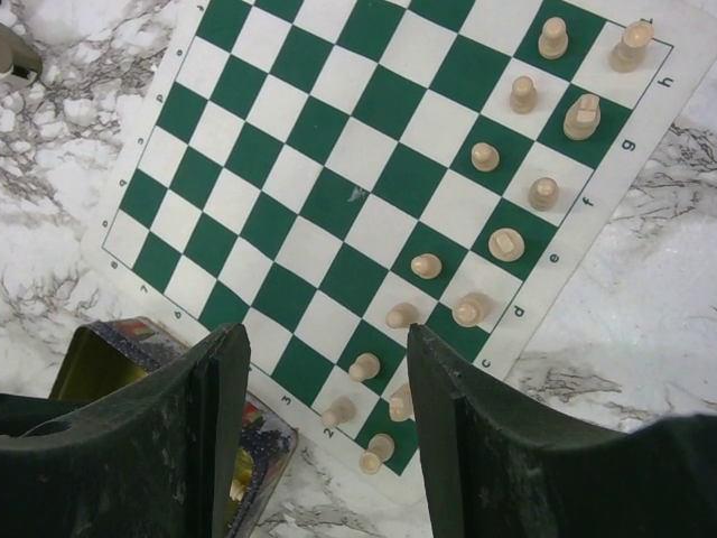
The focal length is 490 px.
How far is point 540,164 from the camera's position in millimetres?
287

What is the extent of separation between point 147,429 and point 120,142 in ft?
1.236

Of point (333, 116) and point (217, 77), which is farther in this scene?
point (217, 77)

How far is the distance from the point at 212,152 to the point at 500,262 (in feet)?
0.723

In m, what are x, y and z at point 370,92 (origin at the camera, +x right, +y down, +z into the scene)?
(0.008, -0.115, 0.318)

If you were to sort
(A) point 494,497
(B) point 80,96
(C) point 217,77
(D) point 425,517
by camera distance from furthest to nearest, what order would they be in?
(B) point 80,96 > (C) point 217,77 > (D) point 425,517 > (A) point 494,497

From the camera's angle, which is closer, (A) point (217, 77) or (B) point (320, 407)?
(B) point (320, 407)

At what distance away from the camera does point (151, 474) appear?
73 millimetres

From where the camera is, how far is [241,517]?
11.76 inches

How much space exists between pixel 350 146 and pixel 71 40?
0.279 m

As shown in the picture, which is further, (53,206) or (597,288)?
(53,206)

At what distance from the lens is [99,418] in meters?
0.076

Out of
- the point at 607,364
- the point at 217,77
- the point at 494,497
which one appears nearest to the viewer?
the point at 494,497

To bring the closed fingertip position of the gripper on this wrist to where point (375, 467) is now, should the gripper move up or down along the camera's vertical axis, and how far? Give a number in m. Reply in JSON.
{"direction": "down", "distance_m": 0.100}

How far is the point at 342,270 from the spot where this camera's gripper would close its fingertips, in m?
0.179

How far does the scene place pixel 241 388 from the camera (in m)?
0.136

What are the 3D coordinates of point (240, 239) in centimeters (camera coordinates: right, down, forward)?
(-8.6, -2.2, 35.2)

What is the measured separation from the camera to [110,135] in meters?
0.392

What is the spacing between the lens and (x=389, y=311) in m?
0.317

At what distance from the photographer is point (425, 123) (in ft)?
1.010

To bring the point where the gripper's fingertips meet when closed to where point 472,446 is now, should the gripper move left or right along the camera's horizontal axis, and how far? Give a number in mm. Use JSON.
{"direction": "right", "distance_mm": 27}

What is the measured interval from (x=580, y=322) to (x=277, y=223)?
0.204 meters

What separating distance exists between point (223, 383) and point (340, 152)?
238mm

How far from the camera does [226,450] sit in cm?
11.8

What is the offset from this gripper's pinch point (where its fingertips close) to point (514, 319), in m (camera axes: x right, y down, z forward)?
(0.103, 0.011, 0.144)

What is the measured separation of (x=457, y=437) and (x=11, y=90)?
0.519 m

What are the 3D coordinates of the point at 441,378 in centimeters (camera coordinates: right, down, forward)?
(1.7, 2.2, 9.8)
